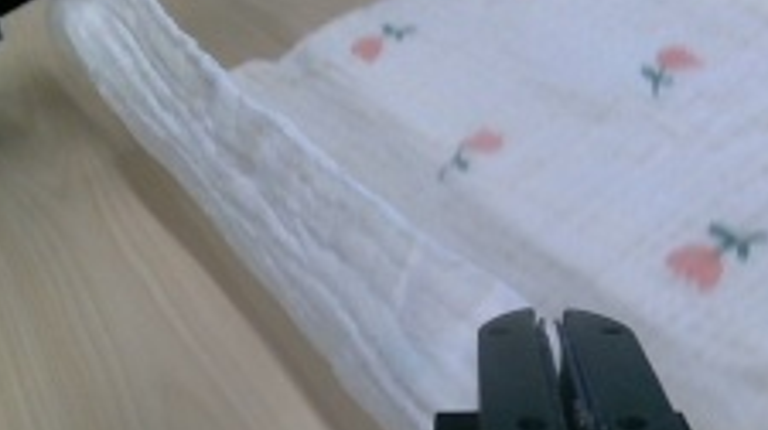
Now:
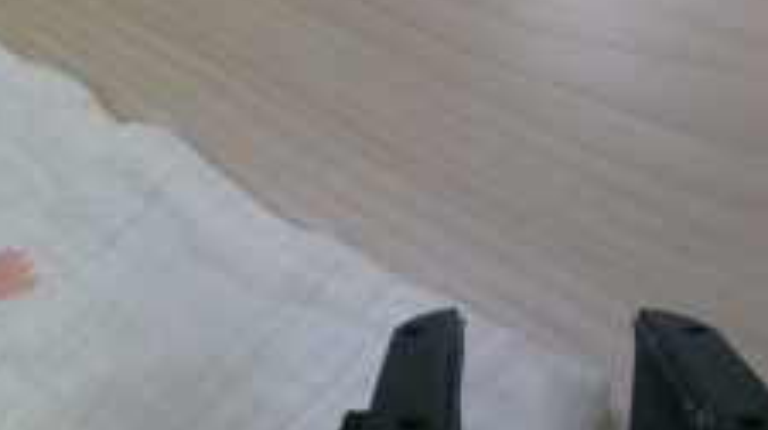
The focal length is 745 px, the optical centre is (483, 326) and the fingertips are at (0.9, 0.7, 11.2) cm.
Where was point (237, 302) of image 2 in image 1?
out of view
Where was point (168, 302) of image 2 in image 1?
out of view
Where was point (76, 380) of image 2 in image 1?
[758, 106]
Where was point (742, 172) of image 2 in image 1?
out of view
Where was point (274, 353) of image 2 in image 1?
out of view
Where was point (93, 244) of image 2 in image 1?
[736, 43]
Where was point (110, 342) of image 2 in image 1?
out of view
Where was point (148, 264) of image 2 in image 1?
out of view
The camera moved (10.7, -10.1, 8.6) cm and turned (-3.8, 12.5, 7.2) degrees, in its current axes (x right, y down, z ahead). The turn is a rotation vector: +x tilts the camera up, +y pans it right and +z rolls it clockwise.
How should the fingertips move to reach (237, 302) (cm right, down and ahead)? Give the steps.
Match in image 1: out of view, so can't triangulate
Depth ≈ 15.6 cm
Right of the camera = (x - centre x) · depth / focal length = (237 - 483) · 15.6 / 745 = -5.2 cm
Down from the camera = (y - centre y) · depth / focal length = (302 - 326) · 15.6 / 745 = -0.5 cm
From the fingertips = (right, down, depth) - fingertips = (-5.2, -0.5, 15.6) - (0.9, 0.7, 11.2) = (-6.1, -1.2, 4.4) cm
Between the fingers? no
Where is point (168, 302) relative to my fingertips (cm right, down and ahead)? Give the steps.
Match in image 1: out of view, so can't triangulate
Depth ≈ 16.0 cm
Right of the camera = (x - centre x) · depth / focal length = (168 - 483) · 16.0 / 745 = -6.8 cm
Down from the camera = (y - centre y) · depth / focal length = (302 - 326) · 16.0 / 745 = -0.5 cm
From the fingertips = (right, down, depth) - fingertips = (-6.8, -0.5, 16.0) - (0.9, 0.7, 11.2) = (-7.7, -1.2, 4.8) cm
Between the fingers? no
